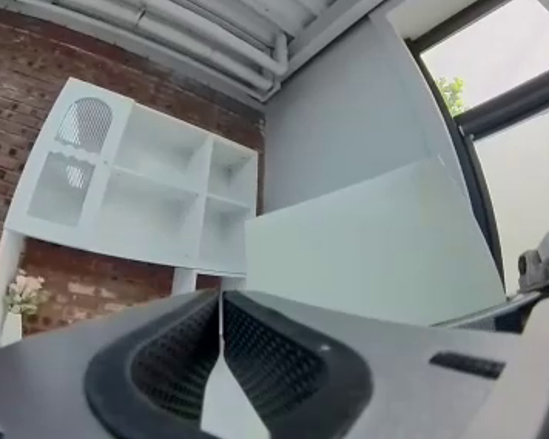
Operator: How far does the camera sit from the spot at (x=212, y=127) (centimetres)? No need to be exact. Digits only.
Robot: 151
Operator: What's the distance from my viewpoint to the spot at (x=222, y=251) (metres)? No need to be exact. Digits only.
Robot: 1.28
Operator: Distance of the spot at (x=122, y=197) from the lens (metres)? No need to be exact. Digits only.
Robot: 0.95
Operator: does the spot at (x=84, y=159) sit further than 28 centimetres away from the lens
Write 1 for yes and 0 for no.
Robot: 1
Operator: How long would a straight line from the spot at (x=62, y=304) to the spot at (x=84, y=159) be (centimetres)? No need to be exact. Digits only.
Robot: 66
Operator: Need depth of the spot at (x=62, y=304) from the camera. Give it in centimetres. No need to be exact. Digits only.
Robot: 74
